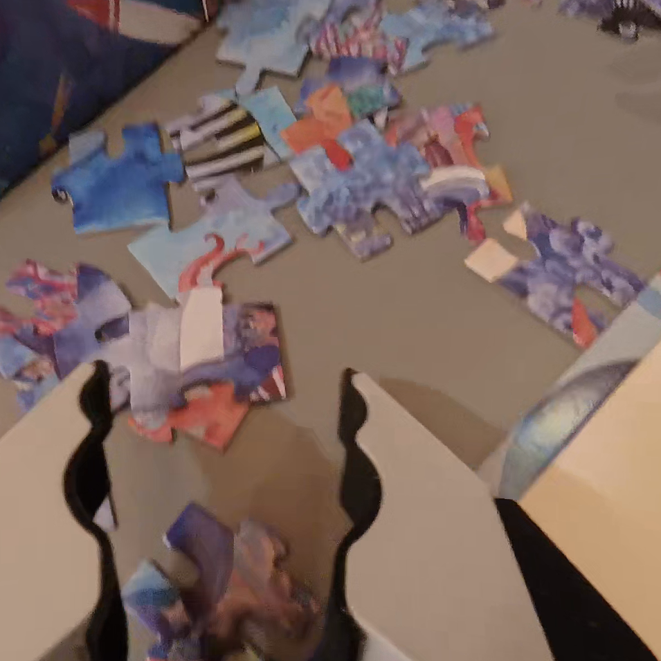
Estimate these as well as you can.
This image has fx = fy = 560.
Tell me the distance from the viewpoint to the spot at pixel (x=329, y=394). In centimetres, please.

17.4 centimetres

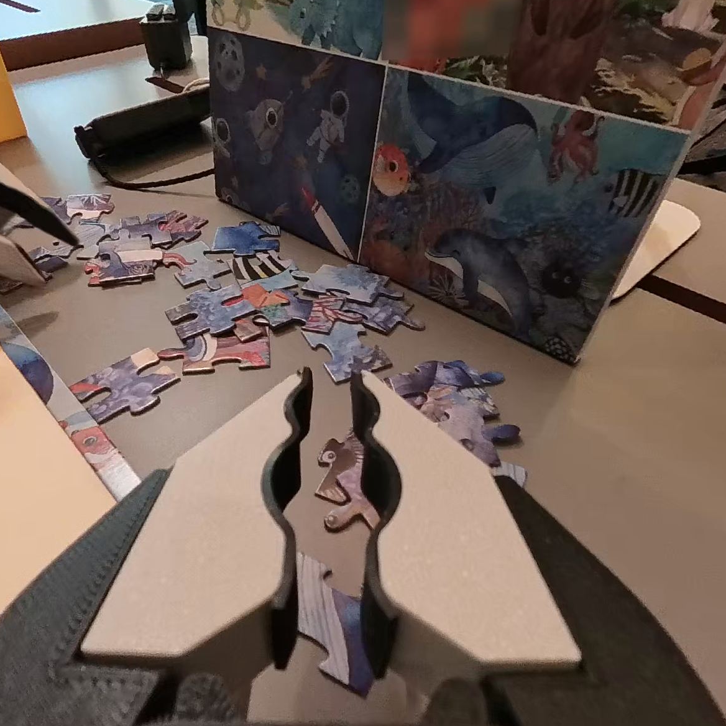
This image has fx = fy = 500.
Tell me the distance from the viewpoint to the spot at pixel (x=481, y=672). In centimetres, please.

6.0 centimetres

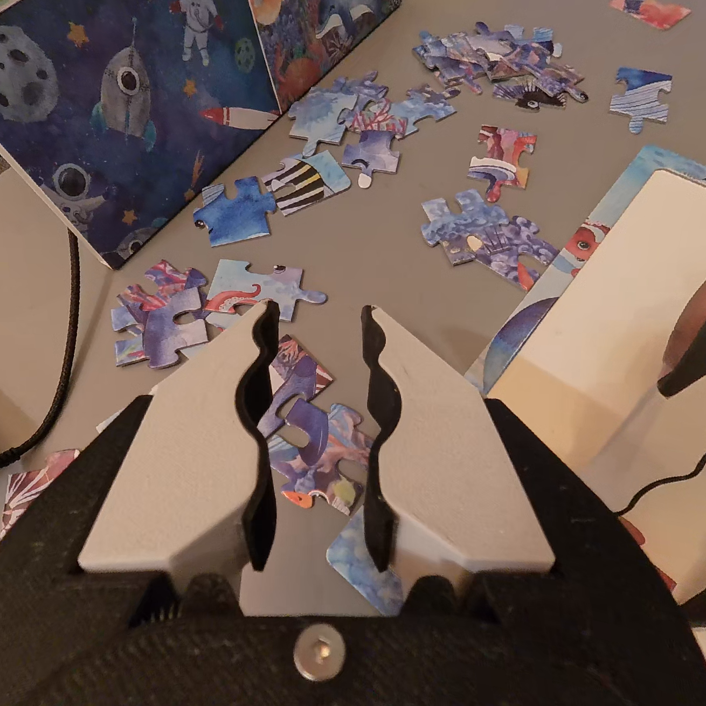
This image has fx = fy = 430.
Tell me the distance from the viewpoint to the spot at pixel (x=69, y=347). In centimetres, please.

20.5 centimetres

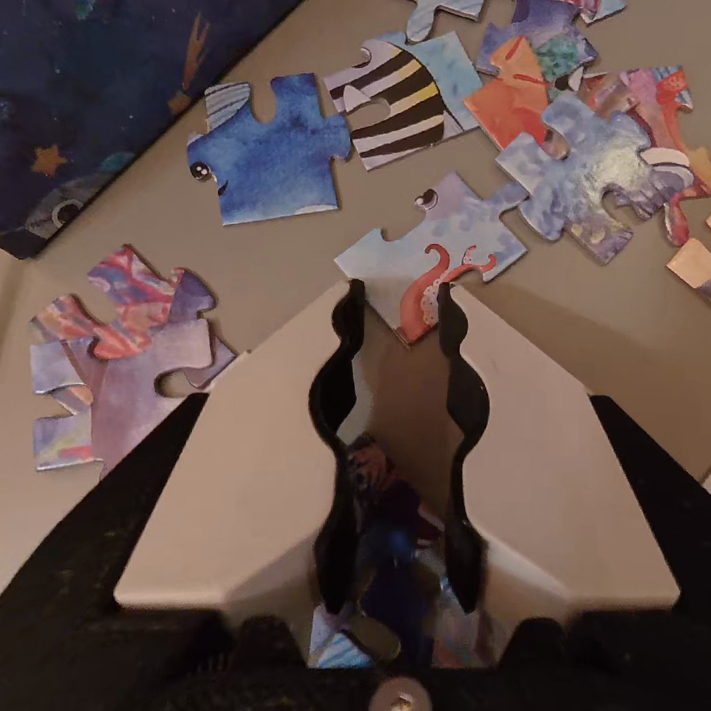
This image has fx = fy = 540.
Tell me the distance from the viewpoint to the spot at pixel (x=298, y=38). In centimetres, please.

17.3 centimetres

